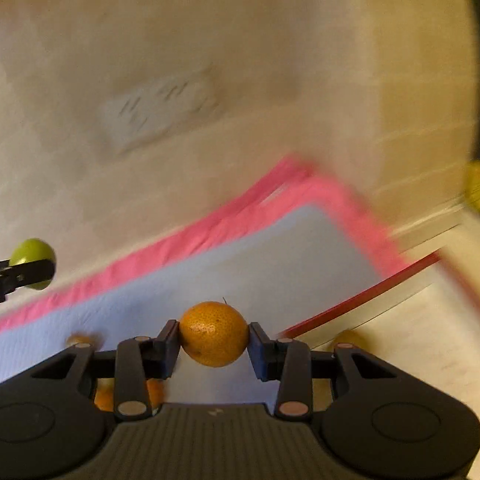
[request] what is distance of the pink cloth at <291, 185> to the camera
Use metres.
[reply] 0.468 metres
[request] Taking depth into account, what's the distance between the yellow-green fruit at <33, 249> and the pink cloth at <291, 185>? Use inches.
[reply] 16.3 inches
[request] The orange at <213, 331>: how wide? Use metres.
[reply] 0.032 metres
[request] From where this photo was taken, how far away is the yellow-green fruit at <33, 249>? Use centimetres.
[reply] 20.7 centimetres
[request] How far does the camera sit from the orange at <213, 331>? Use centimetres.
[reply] 12.1 centimetres
